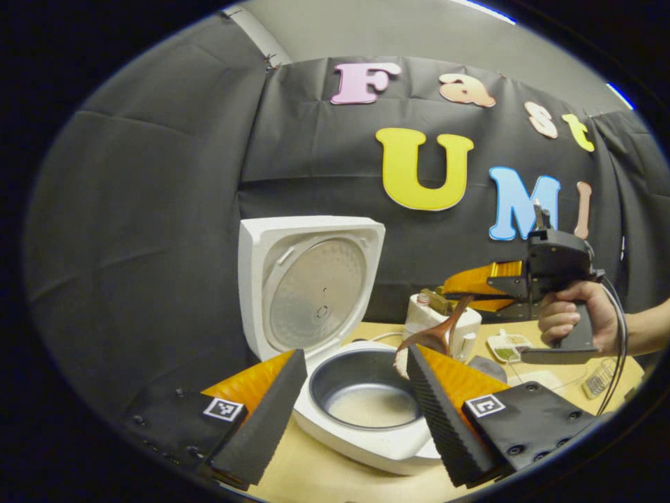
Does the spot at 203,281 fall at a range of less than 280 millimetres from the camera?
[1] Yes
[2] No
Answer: [2]
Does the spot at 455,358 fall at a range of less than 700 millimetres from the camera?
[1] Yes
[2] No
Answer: [1]
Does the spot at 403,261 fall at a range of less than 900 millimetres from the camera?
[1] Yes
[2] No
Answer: [1]
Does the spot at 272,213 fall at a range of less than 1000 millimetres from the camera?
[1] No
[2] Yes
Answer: [2]
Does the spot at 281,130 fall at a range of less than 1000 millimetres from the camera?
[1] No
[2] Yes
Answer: [2]
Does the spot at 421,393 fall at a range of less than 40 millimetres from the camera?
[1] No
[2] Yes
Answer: [1]
